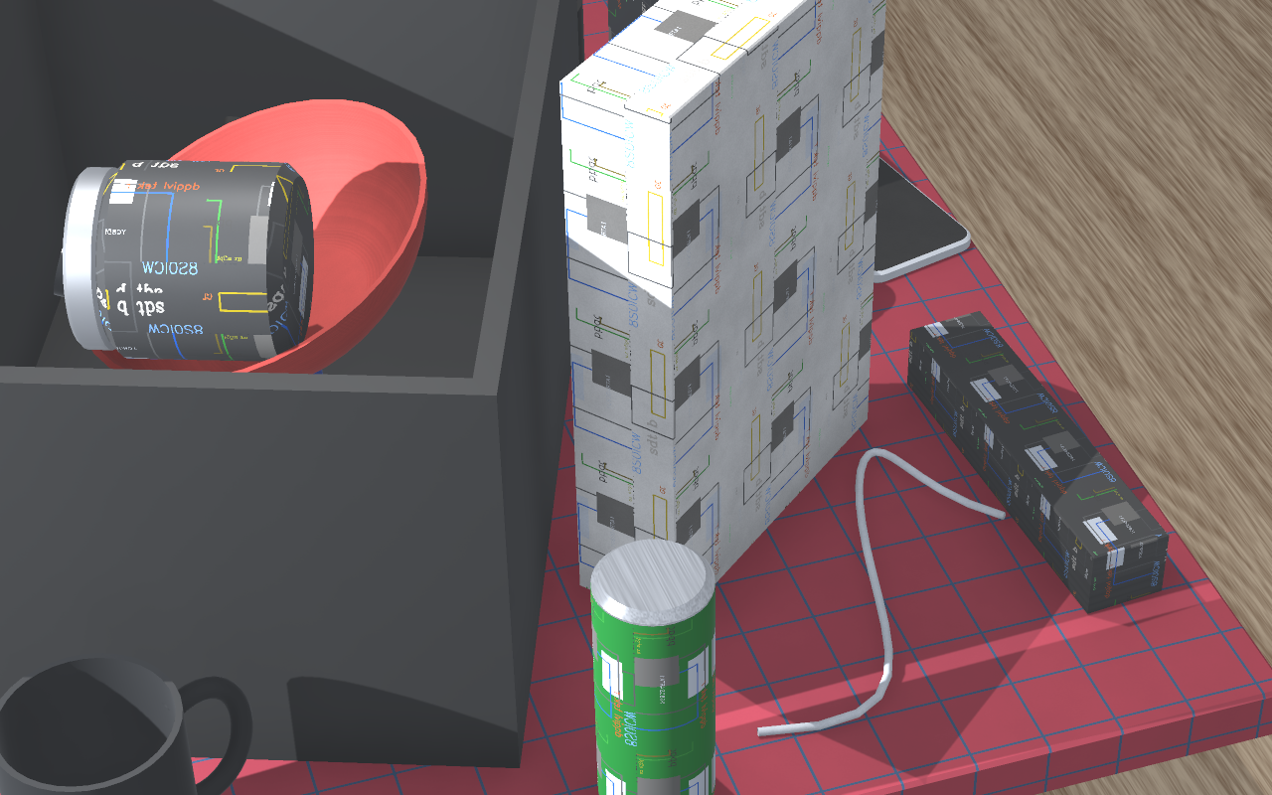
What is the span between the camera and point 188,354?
125.6cm

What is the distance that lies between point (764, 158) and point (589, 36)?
0.535m

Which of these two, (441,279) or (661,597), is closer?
(661,597)

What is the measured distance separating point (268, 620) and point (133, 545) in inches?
2.73

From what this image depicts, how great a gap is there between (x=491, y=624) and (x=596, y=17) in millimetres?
660

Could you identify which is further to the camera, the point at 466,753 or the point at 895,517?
the point at 895,517

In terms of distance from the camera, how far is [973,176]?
107.80 inches

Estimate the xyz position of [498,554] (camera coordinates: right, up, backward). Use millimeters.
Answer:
(-59, -67, -1211)

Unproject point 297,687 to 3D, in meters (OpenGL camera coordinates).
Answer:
(-0.152, -0.130, -1.270)

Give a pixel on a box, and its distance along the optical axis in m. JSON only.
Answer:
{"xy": [718, 264], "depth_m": 1.268}

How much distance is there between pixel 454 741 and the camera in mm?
1286

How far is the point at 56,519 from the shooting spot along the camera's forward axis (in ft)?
3.984

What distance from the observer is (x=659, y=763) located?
1.232 m

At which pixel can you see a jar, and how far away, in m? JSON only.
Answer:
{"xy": [189, 259], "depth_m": 1.226}

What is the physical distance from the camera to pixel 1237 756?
213.7 cm

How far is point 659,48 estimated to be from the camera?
1.221 meters

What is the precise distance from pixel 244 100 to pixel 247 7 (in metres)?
0.060

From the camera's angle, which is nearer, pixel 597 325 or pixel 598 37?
pixel 597 325

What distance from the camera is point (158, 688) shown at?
1.207 metres
